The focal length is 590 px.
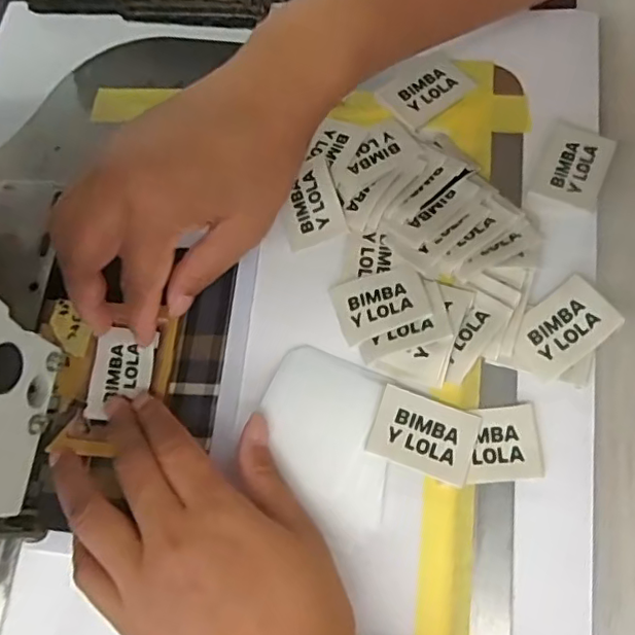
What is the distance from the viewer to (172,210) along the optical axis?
259 millimetres

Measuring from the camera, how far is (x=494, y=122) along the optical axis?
0.321 meters

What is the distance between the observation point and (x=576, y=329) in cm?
27.7

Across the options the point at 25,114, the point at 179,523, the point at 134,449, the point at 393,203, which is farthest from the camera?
the point at 25,114

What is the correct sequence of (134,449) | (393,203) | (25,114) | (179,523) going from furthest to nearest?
1. (25,114)
2. (393,203)
3. (134,449)
4. (179,523)

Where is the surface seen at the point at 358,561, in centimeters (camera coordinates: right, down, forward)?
(2.0, 11.3, 27.6)

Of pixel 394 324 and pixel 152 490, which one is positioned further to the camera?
pixel 394 324

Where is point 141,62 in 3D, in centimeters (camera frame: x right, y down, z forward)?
(-11.2, -16.6, 38.8)

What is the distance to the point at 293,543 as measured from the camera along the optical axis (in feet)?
0.841

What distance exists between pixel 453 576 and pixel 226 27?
345mm

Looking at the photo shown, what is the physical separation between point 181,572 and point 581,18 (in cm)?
36.6

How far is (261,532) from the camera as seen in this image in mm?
251

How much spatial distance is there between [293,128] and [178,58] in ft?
0.518

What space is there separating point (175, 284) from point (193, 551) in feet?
0.410

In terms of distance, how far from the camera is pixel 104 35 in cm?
39.9

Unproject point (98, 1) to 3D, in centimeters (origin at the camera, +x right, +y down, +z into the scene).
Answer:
(-14.1, -20.8, 39.5)

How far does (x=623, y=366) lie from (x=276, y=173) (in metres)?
0.199

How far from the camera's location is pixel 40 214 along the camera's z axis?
0.352 meters

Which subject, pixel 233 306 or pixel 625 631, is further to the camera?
pixel 233 306

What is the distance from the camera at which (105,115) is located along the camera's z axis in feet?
1.237

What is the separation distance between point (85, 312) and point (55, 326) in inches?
1.64

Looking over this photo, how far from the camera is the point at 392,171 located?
12.53 inches

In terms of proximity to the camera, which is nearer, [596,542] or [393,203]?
[596,542]
